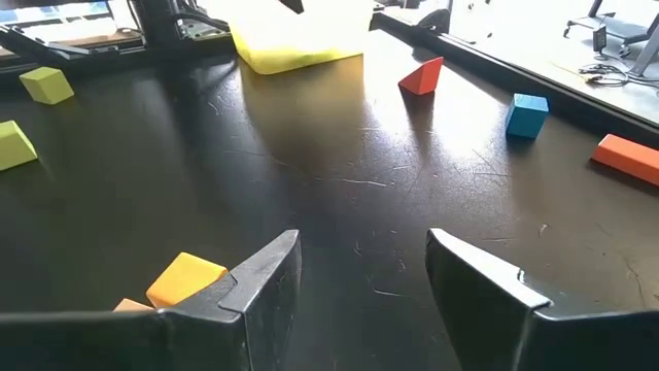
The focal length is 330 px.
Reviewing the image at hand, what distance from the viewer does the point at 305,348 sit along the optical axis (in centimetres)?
18.0

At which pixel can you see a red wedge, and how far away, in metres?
(422, 74), 0.380 metres

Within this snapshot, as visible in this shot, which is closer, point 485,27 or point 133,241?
point 133,241

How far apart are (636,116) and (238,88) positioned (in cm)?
43.0

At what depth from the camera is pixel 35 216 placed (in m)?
0.25

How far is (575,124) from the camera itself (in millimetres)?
351

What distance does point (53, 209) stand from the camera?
259 millimetres

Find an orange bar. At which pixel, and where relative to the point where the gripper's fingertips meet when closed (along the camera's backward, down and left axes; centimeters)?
[628, 158], offset (-17.2, -4.3, -23.7)

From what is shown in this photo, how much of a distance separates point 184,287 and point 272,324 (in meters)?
0.12

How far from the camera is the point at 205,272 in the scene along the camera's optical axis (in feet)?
0.60

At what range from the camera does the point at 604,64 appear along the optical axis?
7.977ft

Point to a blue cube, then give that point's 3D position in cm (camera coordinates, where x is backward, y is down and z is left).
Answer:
(527, 114), at (-31.8, -6.9, -18.2)

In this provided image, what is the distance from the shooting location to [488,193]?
10.73 inches

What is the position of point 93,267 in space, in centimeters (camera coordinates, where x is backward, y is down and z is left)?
(-21.9, 5.3, 16.0)

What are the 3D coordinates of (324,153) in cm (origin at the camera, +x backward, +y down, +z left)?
(-31.4, -3.2, 1.0)

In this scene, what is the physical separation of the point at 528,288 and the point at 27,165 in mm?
396

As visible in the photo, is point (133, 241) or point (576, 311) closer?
point (576, 311)

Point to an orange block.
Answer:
[186, 278]

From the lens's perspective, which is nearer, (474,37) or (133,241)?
(133,241)

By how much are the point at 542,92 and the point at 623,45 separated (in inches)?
120.41

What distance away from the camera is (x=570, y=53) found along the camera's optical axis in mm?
2632
